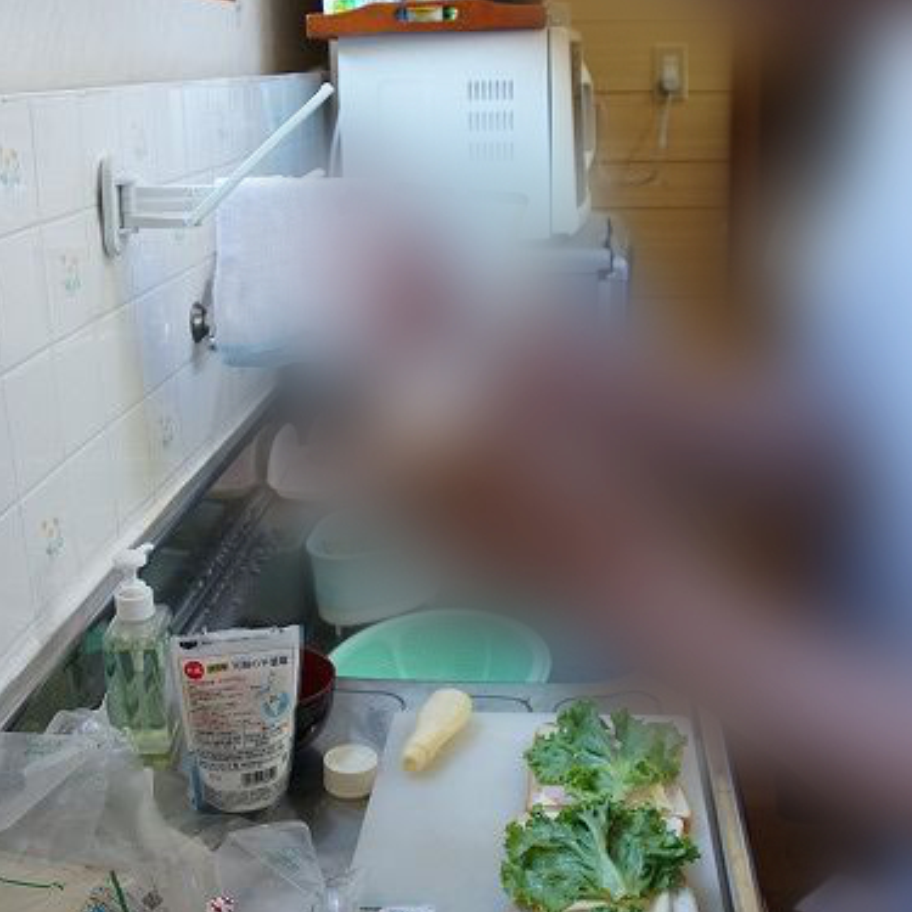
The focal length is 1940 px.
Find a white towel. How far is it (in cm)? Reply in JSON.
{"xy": [271, 271], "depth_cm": 182.2}
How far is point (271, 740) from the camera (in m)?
1.403
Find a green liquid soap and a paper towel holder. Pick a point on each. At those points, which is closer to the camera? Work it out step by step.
Green liquid soap: at (139, 665), depth ≈ 146.3 cm
Paper towel holder: at (181, 198), depth ≈ 168.2 cm
Depths: 146.3 < 168.2
Answer: green liquid soap
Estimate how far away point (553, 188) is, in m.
2.168
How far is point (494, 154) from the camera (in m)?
2.164
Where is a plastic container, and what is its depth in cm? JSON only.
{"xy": [446, 650], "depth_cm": 191.2}
